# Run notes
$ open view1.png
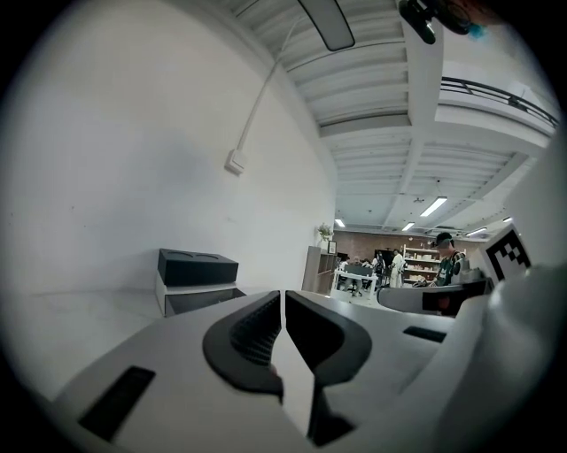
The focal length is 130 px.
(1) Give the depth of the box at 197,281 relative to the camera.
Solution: I'd say 13in.
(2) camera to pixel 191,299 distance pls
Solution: The camera is 12in from pixel 191,299.
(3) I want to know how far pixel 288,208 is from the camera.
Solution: Roughly 38in.
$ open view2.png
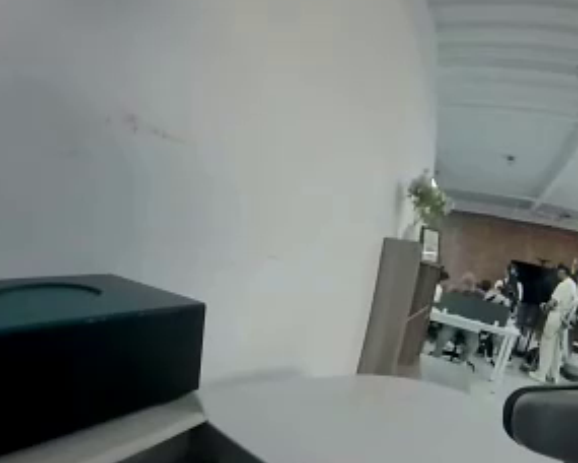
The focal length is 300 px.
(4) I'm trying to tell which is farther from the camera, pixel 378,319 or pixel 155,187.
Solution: Farther: pixel 378,319
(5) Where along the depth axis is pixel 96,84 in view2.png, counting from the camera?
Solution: The depth is 10in.
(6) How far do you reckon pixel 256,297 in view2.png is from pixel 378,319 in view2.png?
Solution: 27in or so.
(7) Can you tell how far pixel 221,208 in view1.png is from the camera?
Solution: Maybe 21in.
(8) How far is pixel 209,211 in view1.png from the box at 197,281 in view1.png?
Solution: Roughly 11in in a straight line.
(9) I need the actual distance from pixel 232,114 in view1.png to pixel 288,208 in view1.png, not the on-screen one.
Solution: Roughly 27in.
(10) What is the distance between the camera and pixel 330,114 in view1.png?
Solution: I'd estimate 51in.
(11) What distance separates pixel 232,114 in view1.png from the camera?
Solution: The camera is 21in from pixel 232,114 in view1.png.
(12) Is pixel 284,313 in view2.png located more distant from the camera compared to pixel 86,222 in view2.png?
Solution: Yes.
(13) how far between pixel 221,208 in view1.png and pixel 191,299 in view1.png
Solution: Approximately 15in.
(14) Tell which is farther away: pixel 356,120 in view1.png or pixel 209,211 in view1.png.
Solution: Pixel 356,120 in view1.png is deeper.
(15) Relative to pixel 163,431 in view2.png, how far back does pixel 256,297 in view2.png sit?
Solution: Close to 13in.
